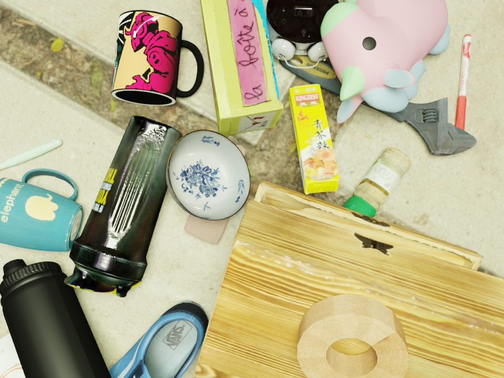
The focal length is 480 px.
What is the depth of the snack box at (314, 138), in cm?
59.9
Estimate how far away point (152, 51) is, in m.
0.58
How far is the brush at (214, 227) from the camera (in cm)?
64.1
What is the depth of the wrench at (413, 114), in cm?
62.9
